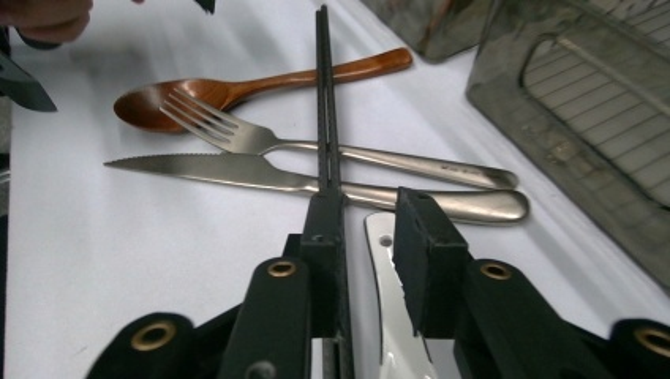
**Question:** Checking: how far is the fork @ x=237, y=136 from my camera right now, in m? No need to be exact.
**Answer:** The z-distance from the camera to the fork @ x=237, y=136 is 0.20 metres.

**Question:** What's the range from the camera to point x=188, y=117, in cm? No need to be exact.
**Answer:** Looking through the camera, point x=188, y=117 is about 20 centimetres away.

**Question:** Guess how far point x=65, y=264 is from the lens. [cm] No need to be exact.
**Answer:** Point x=65, y=264 sits 17 centimetres from the camera.

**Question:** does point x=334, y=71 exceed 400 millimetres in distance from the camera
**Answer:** No

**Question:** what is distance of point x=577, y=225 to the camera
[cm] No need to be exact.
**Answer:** The range from the camera to point x=577, y=225 is 16 centimetres.

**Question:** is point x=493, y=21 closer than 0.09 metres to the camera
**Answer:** No

